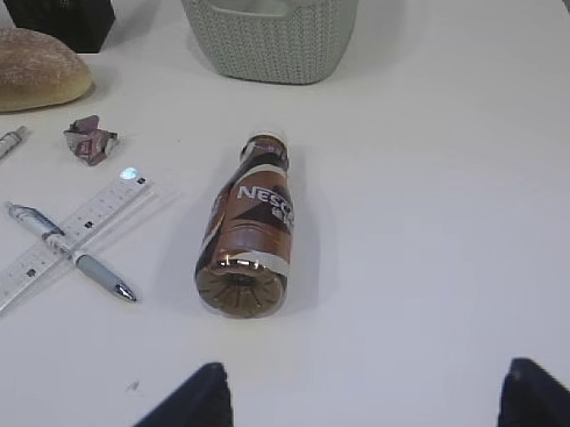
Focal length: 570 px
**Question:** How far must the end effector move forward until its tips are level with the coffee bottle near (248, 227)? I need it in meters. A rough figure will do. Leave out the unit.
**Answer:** 0.24

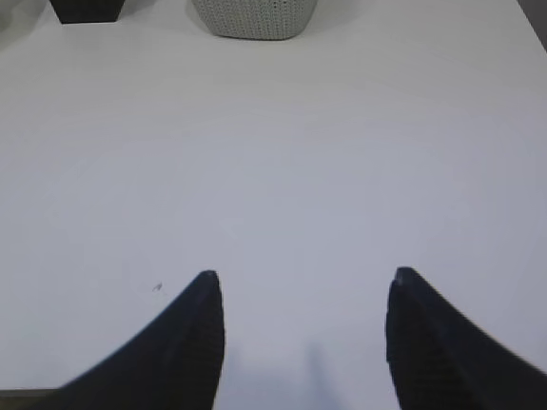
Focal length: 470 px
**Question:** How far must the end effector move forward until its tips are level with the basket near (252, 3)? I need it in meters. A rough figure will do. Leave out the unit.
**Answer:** 0.44

